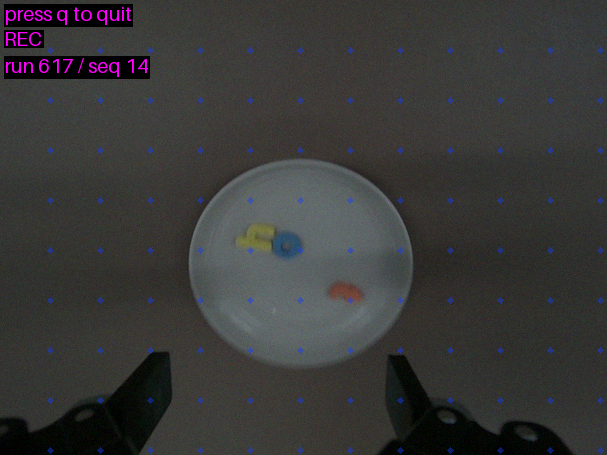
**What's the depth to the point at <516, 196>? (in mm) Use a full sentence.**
The point at <516, 196> sits 329 millimeters from the camera.

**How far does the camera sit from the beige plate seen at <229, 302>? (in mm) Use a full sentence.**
The beige plate seen at <229, 302> sits 352 millimeters from the camera.

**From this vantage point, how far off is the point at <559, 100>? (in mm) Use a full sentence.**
In this image, the depth of the point at <559, 100> is roughly 305 millimeters.

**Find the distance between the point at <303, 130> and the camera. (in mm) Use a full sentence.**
The point at <303, 130> has a depth from the camera of 314 millimeters.

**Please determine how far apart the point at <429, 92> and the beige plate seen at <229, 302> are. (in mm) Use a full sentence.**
A string stretched from the point at <429, 92> to the beige plate seen at <229, 302> would measure 260 millimeters.

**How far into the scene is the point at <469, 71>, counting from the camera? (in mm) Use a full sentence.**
Looking through the camera, the point at <469, 71> is about 299 millimeters away.

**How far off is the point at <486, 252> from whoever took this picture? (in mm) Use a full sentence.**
The range from the camera to the point at <486, 252> is 345 millimeters.

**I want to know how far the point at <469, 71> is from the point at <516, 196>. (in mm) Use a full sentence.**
A straight line from the point at <469, 71> to the point at <516, 196> would be 119 millimeters long.

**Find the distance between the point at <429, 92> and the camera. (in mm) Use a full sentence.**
The point at <429, 92> has a depth from the camera of 304 millimeters.

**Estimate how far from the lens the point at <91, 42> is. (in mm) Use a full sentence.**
From the look of it, the point at <91, 42> is 294 millimeters from the camera.

